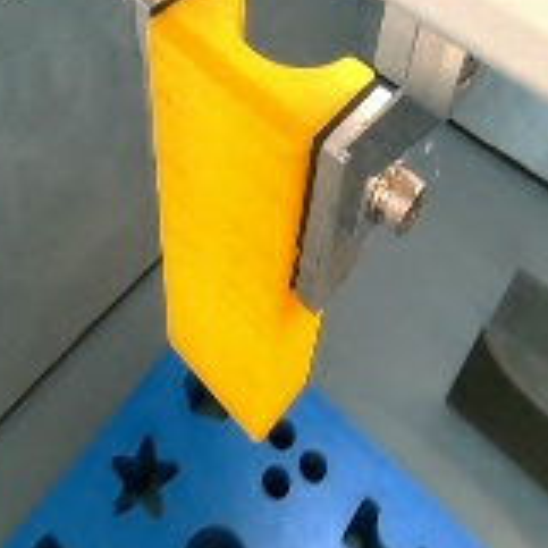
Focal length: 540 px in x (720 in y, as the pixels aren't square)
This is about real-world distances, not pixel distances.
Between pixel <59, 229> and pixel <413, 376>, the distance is 309mm.
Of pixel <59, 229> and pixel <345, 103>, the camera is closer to pixel <345, 103>.
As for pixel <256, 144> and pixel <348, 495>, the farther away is pixel <348, 495>.
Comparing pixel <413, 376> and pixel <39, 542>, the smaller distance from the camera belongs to pixel <39, 542>.
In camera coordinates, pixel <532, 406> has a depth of 390mm.
